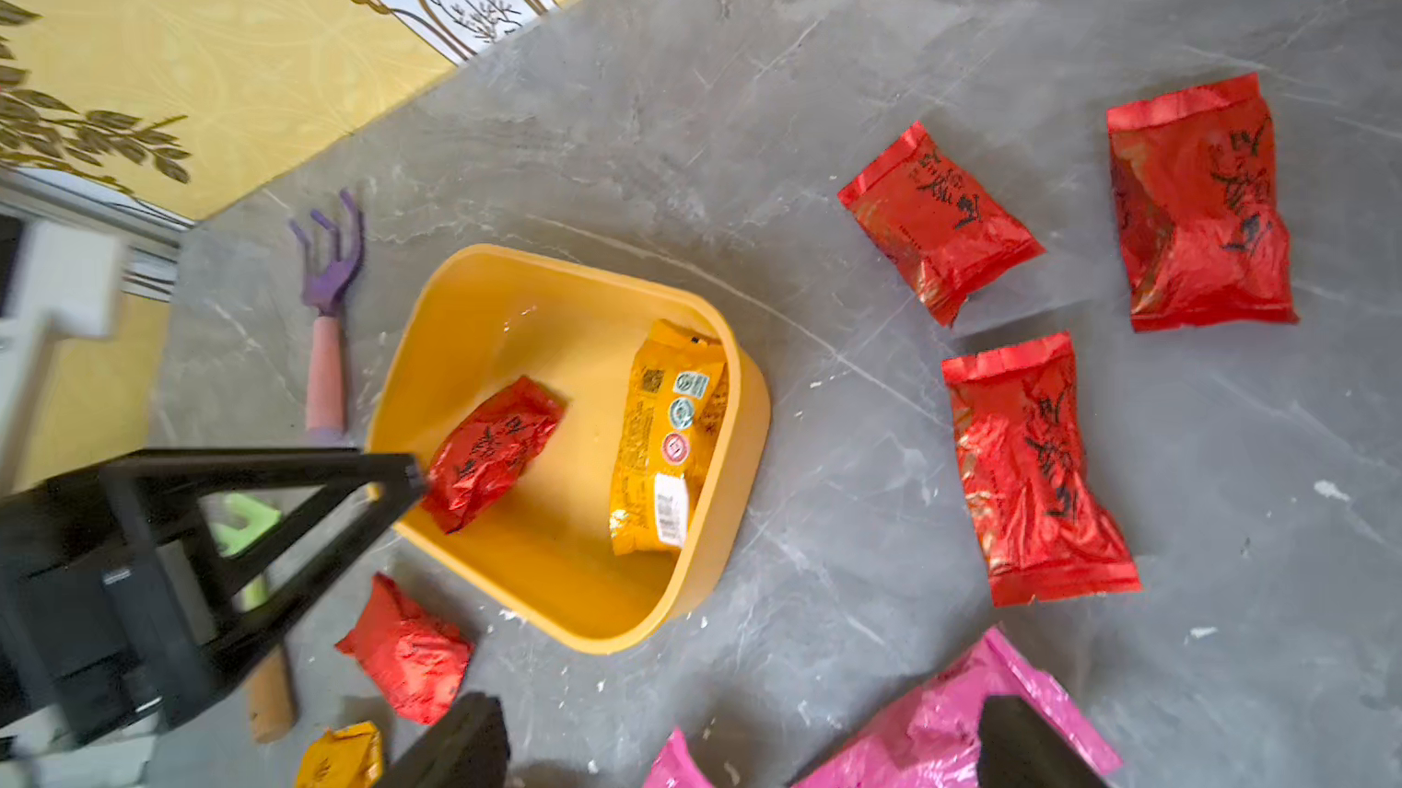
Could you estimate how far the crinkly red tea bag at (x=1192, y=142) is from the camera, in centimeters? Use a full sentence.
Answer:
The crinkly red tea bag at (x=1192, y=142) is at a depth of 25.5 cm.
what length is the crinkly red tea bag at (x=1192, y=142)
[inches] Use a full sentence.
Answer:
Taking its longest dimension, the crinkly red tea bag at (x=1192, y=142) measures about 3.7 in.
